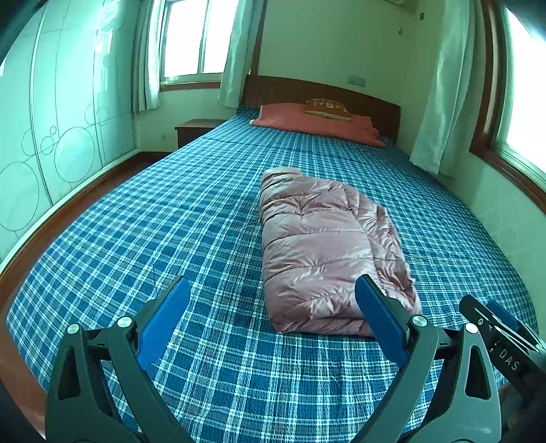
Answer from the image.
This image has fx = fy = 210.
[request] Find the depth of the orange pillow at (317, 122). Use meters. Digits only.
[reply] 1.32
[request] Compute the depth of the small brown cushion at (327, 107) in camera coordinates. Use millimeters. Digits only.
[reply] 1322
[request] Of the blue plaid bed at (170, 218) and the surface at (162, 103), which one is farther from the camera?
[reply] surface at (162, 103)
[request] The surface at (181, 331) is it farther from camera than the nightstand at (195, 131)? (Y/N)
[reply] N
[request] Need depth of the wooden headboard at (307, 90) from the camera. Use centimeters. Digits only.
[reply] 155
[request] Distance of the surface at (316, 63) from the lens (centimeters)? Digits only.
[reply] 145
